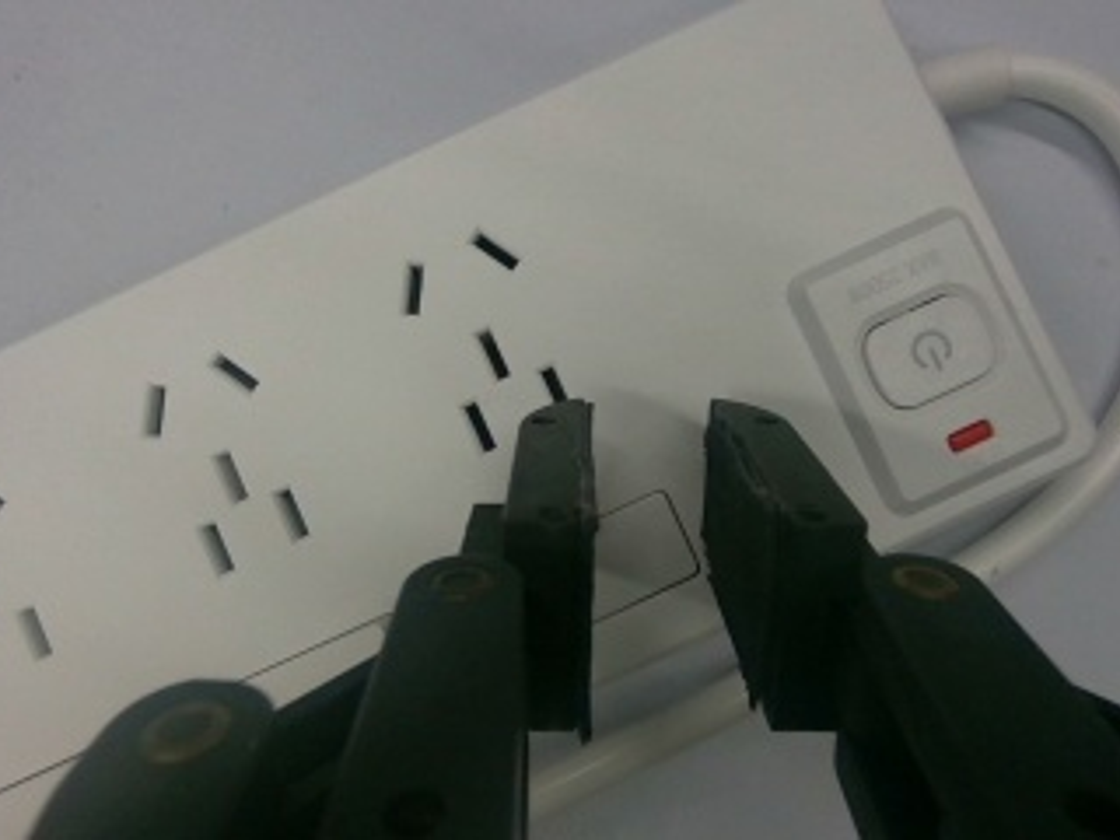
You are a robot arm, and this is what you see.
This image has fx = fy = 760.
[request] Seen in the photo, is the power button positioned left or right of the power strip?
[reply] Right
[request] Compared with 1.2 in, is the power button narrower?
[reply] Yes
